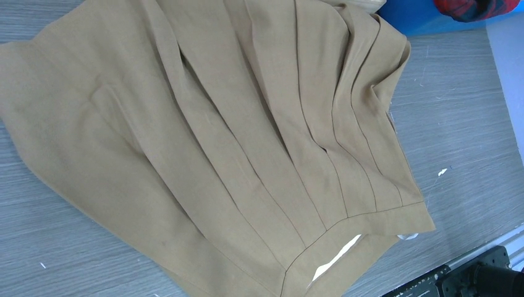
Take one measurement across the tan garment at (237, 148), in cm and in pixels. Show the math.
Actual size ≈ 48.3 cm
Edges: (16, 148), (400, 148)
Size in pixels = 400 - 16 = 384 px
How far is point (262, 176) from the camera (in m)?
0.35
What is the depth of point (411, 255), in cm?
45.5
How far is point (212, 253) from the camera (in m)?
0.31
